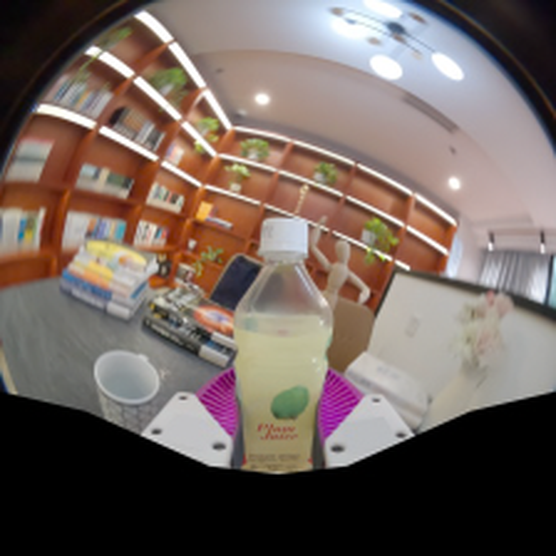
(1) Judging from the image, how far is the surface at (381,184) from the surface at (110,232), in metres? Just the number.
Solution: 2.90
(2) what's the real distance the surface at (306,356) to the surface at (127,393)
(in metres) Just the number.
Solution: 0.23
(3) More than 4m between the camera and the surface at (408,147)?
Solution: No
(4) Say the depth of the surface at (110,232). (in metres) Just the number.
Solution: 1.35
